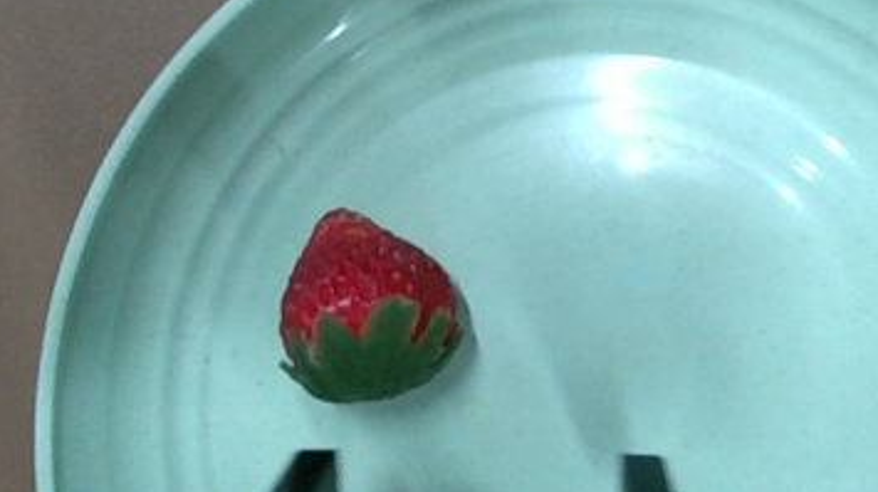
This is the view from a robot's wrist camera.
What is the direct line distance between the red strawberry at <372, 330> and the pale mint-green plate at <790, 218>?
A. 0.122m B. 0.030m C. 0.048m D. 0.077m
D. 0.077m
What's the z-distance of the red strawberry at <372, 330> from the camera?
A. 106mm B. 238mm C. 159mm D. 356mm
C. 159mm
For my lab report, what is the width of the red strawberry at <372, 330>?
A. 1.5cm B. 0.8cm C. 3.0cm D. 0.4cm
C. 3.0cm
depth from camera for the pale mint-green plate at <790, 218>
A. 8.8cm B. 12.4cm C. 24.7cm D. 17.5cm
D. 17.5cm
